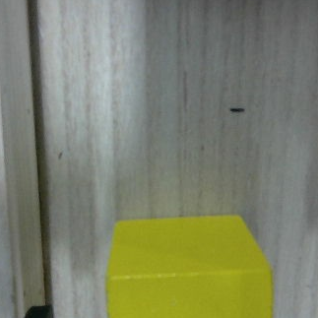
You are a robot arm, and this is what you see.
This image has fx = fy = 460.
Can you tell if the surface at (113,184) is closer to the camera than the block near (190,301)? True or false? False
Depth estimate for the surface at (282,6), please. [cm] Roughly 16.4 centimetres.
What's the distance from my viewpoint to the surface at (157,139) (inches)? The surface at (157,139) sits about 6.8 inches away.
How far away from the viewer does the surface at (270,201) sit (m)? Roughly 0.181 metres from the viewpoint.
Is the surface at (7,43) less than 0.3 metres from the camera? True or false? True
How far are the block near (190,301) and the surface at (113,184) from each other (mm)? About 58 millimetres.
